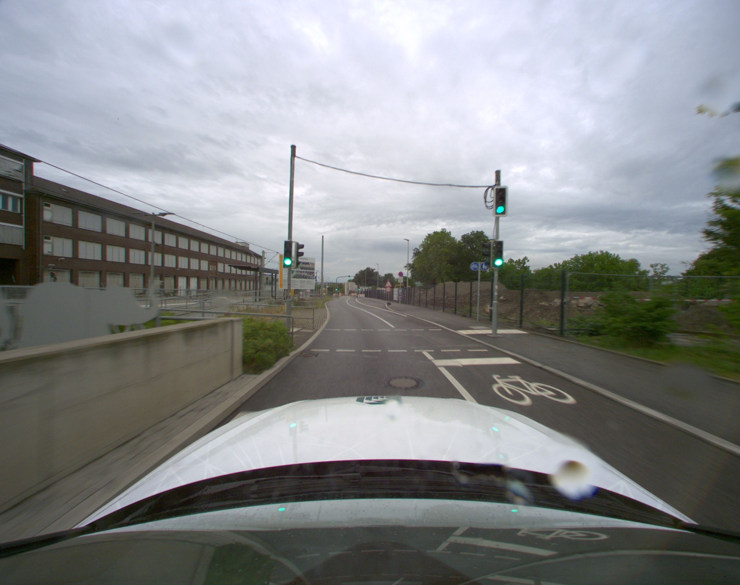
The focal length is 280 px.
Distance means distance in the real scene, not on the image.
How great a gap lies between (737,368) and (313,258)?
84.2 feet

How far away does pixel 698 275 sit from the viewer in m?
8.68

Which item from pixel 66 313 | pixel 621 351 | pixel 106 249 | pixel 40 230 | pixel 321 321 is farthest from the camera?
pixel 106 249

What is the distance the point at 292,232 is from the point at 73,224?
5129cm

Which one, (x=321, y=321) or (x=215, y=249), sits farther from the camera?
(x=215, y=249)

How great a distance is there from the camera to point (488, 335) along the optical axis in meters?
9.09

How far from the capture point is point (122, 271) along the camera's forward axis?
47569 millimetres

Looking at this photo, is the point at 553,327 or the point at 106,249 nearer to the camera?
the point at 553,327

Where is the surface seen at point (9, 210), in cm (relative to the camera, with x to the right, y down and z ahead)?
(-4462, -960, 3376)

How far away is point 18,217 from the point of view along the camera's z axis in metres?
34.6

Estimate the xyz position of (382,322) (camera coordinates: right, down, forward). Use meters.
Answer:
(0.38, 1.56, 13.66)

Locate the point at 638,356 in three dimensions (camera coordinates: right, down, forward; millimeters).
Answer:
(5601, 1372, 5895)

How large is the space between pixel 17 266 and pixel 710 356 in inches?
2355

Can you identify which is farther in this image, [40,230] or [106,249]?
[106,249]

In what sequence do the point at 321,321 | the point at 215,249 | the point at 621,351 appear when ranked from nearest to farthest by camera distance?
1. the point at 621,351
2. the point at 321,321
3. the point at 215,249

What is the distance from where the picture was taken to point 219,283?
7974cm

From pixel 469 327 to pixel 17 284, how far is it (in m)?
54.5

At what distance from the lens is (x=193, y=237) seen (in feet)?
218

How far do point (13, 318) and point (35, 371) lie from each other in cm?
450

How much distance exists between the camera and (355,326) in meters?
12.4

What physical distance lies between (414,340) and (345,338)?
7.57ft

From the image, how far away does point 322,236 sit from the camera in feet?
139

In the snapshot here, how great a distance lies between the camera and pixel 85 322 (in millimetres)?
4579
